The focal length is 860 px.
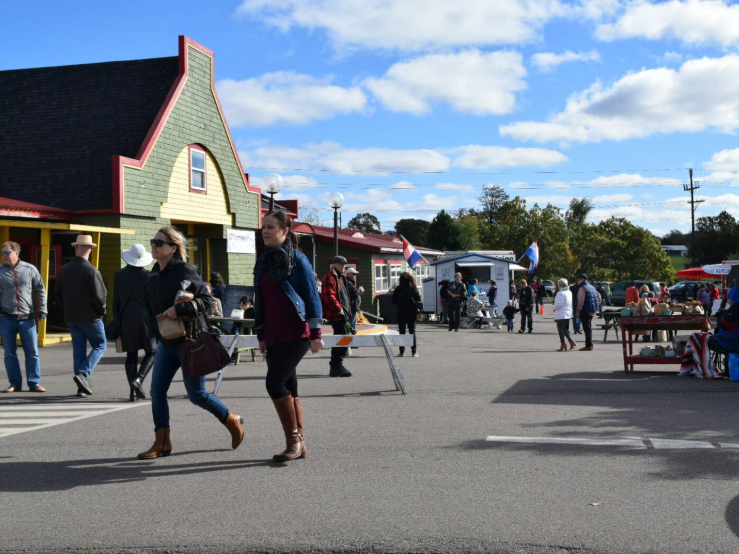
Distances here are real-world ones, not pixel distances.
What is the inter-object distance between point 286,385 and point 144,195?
1698 centimetres

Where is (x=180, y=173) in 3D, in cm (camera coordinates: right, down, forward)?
(-549, -301, 2498)

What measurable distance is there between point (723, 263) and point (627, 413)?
36.6 meters

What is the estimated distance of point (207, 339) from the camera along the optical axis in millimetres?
6766

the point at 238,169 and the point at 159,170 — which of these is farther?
the point at 238,169

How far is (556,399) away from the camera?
10.3 meters

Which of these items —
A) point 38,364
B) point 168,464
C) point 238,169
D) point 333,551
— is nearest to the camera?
point 333,551

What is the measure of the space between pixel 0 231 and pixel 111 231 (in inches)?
108

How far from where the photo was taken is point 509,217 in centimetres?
6425

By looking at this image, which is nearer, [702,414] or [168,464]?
[168,464]

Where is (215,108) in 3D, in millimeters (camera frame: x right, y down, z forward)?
(-4821, -5251, 26830)

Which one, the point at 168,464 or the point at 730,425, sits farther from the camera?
the point at 730,425

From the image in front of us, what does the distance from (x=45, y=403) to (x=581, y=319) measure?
1309 centimetres

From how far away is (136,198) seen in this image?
2238 cm

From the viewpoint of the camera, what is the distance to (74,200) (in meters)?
22.0

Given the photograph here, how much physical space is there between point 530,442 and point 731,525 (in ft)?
8.62

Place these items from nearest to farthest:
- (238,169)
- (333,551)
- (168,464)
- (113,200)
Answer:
(333,551) < (168,464) < (113,200) < (238,169)

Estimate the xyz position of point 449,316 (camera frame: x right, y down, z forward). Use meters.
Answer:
(2.55, 1.26, 27.58)

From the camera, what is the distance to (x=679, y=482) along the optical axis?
6.01m

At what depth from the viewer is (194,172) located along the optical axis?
25.9 meters

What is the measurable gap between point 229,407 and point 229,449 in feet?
8.54

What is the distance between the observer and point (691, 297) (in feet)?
150

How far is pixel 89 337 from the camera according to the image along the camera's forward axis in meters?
11.0
